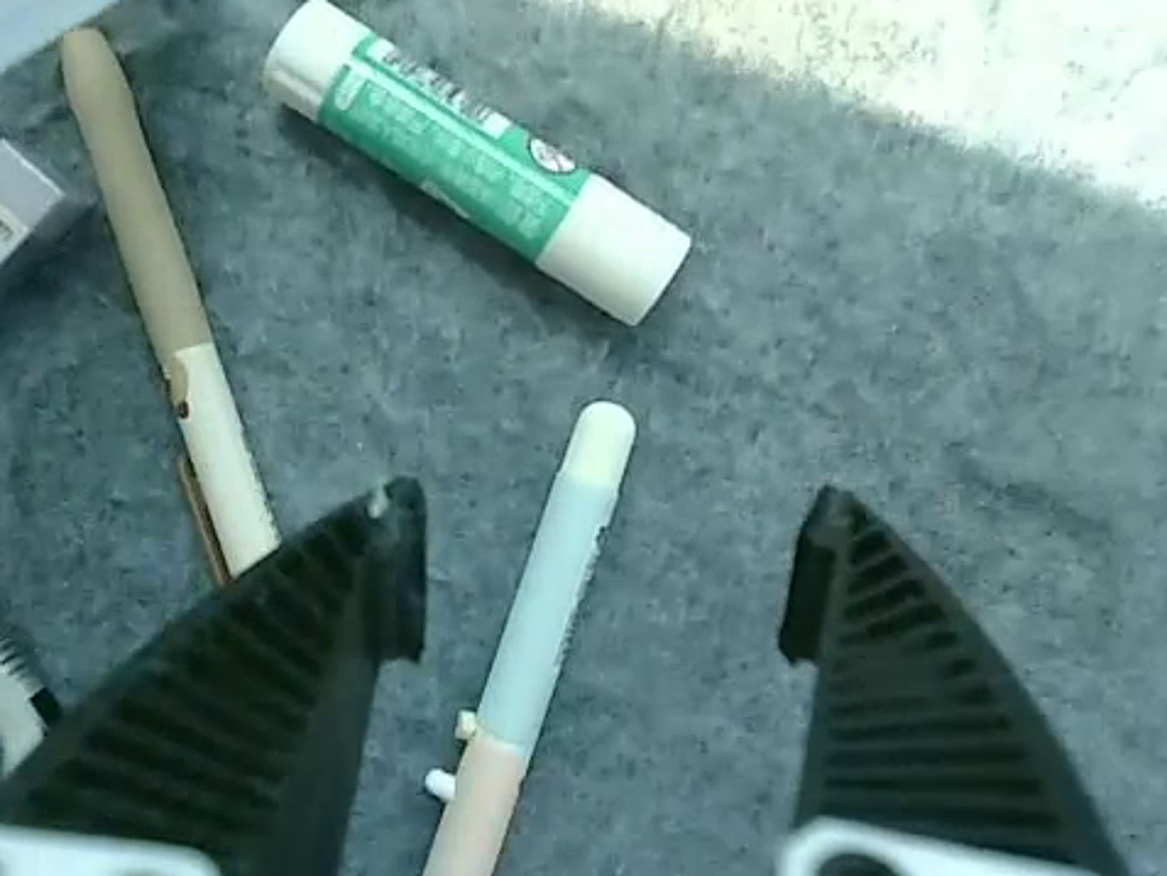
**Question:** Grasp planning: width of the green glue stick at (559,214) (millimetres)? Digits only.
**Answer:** 18

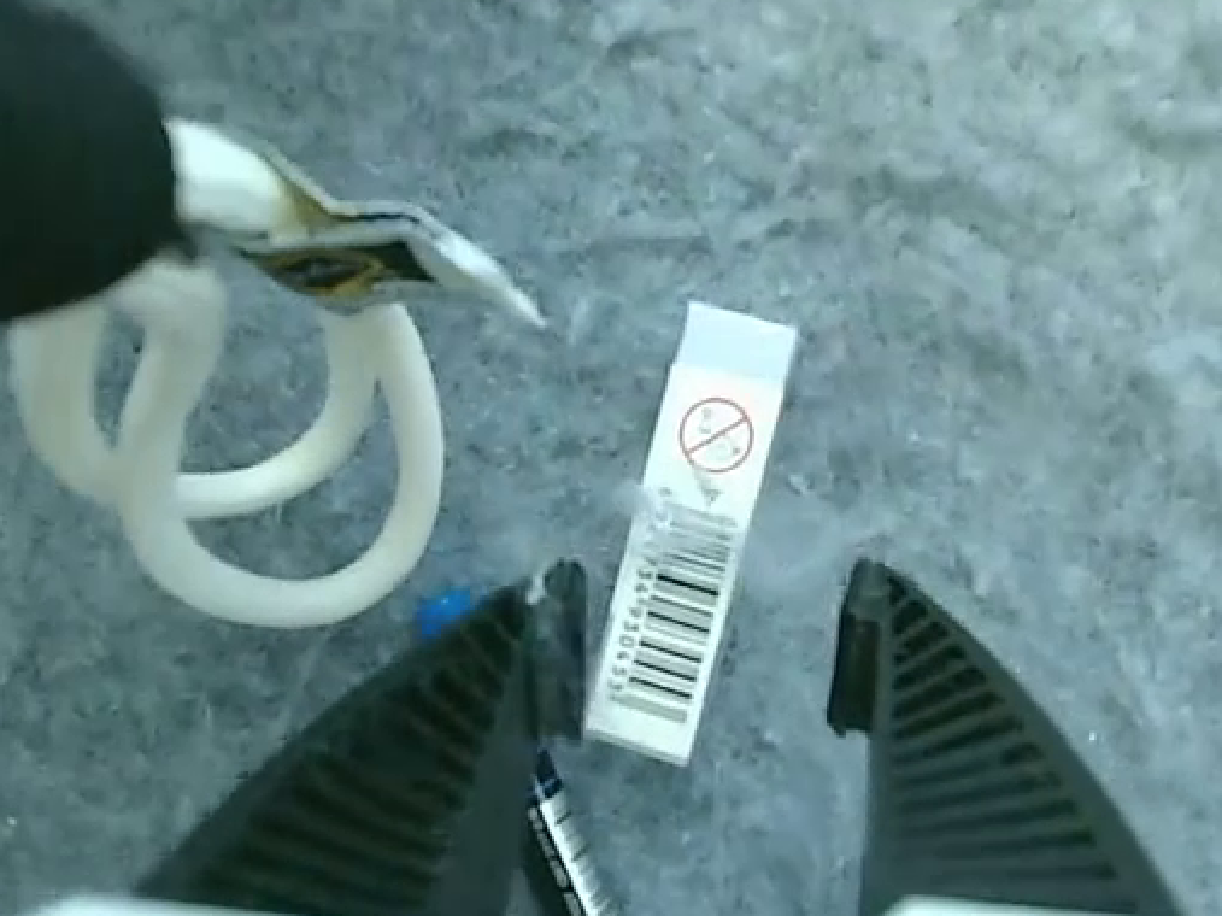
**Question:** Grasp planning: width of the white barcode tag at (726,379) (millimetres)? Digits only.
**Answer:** 15

